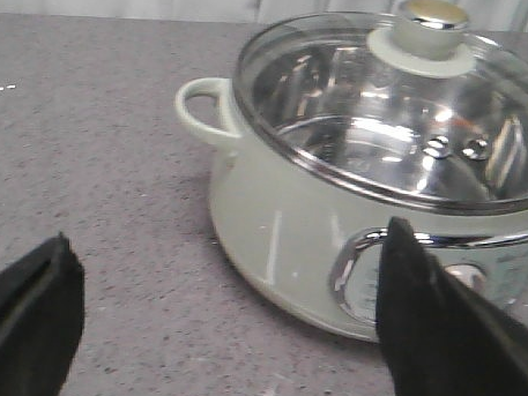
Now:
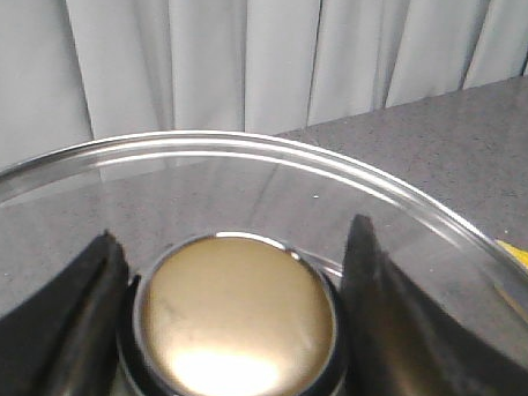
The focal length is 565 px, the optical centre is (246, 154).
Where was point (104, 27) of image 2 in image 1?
out of view
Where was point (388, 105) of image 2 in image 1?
[523, 27]
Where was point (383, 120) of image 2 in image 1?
[516, 36]
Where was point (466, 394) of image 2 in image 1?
on the gripper
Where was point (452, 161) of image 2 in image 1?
out of view
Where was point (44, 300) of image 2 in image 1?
on the gripper
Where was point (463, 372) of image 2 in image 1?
on the gripper
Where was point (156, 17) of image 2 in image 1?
out of view
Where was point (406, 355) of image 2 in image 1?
on the gripper
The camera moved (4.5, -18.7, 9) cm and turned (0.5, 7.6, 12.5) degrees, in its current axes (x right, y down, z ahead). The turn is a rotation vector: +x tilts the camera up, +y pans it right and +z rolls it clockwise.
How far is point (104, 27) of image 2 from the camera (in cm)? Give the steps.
In image 1: out of view, so can't triangulate
Depth ~ 56.6 cm
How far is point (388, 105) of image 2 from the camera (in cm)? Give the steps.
In image 1: (523, 27)
Lens distortion: small
With the camera's turn undone = (523, 27) rotated by (-0.5, -7.6, -12.5) degrees = (404, -8)
Disparity in y = -8 - 105 = -113 px
Pixels from centre = -8 - 154 = -162 px
Depth = (focal length * move down - pixels from centre * move ahead) / disparity = (565 * (-18.7) - (-162) * 9) / (-113) = (-10565.5 - (-1458)) / (-113) = -9107.5 / (-113) = 80.6 cm
